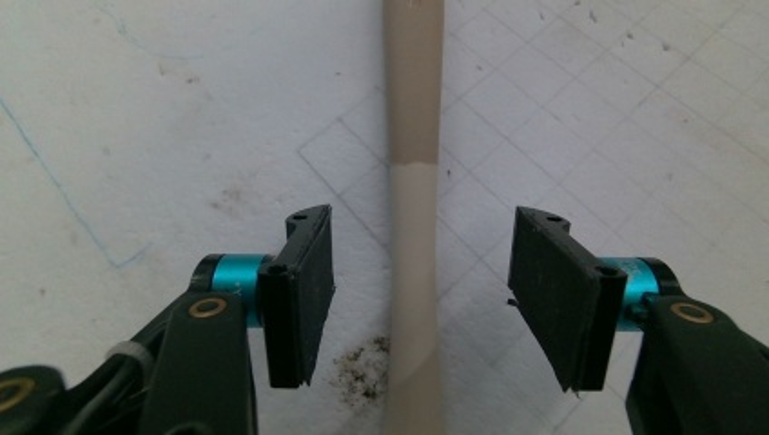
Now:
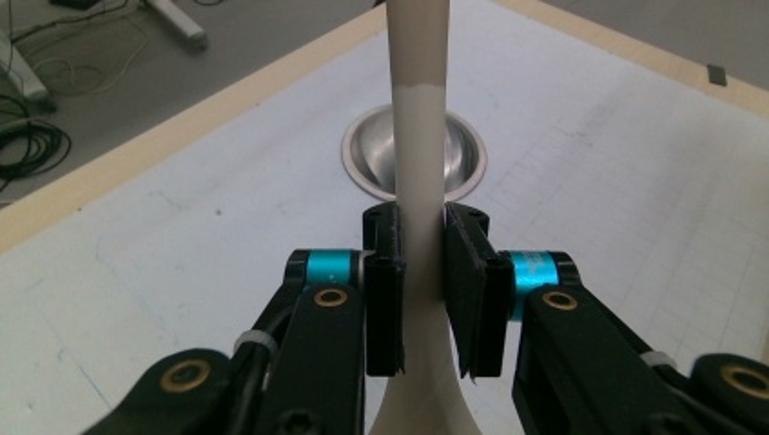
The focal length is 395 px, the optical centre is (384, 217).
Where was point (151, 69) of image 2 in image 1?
out of view
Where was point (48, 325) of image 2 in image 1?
out of view
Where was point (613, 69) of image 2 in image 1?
out of view
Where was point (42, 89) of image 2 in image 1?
out of view
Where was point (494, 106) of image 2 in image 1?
out of view
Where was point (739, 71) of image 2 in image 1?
out of view
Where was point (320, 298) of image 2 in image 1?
on the gripper
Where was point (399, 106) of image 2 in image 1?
moved
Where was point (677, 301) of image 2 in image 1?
out of view
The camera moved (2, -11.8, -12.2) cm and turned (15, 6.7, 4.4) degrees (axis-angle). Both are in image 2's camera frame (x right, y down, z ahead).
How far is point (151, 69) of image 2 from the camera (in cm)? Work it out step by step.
In image 1: out of view, so can't triangulate
Estimated depth ≈ 149.9 cm
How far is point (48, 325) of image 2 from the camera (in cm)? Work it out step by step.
In image 1: out of view, so can't triangulate
Estimated depth ≈ 28.8 cm
